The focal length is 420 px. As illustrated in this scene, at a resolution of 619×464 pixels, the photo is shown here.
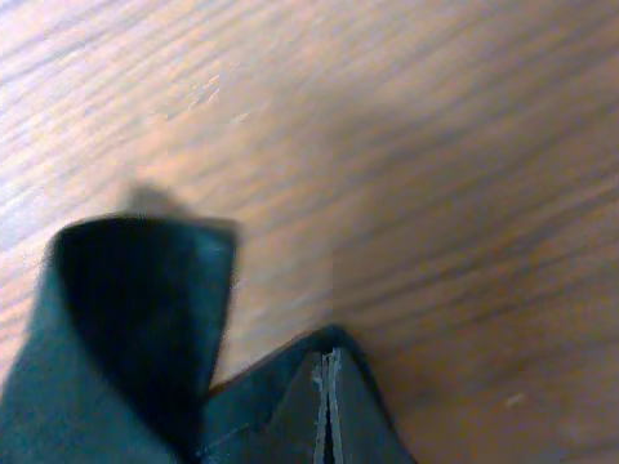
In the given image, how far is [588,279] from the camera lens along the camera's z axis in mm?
82

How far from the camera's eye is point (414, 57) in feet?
0.32

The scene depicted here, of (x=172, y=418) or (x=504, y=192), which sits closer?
(x=504, y=192)

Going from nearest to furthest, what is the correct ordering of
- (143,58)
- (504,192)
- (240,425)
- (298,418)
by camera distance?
(298,418)
(504,192)
(240,425)
(143,58)

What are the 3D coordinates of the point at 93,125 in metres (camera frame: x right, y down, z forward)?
(-0.068, -0.034, 0.135)

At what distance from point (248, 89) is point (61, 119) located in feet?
0.23

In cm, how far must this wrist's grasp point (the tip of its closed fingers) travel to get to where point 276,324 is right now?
2.0

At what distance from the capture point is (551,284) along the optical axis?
8.4cm

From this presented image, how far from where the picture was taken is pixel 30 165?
0.14 meters

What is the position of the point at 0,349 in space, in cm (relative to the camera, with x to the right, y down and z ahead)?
(-10.1, 3.9, 14.1)

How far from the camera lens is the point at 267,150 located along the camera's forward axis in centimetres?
11.1

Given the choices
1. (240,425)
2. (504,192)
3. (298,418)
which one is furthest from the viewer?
(240,425)

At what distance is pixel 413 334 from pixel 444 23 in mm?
73

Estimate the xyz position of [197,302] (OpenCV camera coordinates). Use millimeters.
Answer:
(-30, 19, 115)

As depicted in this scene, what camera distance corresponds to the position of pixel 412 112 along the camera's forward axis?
0.10 metres

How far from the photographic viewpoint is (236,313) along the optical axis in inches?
4.33

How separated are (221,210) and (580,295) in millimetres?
87

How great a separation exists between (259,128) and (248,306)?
0.155 feet

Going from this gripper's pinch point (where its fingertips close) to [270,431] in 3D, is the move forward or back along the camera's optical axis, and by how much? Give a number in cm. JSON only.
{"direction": "back", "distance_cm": 3.4}

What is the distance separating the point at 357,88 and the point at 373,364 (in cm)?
6.7

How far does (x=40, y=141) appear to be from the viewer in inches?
5.64

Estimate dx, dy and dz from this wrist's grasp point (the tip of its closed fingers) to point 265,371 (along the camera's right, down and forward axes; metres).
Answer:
(-0.015, 0.001, 0.011)

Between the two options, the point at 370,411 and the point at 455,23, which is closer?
the point at 370,411

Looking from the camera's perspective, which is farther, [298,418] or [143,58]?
[143,58]

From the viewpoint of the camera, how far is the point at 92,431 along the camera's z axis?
0.12m

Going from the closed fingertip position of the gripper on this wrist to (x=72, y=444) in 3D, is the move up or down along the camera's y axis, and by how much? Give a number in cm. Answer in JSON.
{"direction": "down", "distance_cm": 2.9}
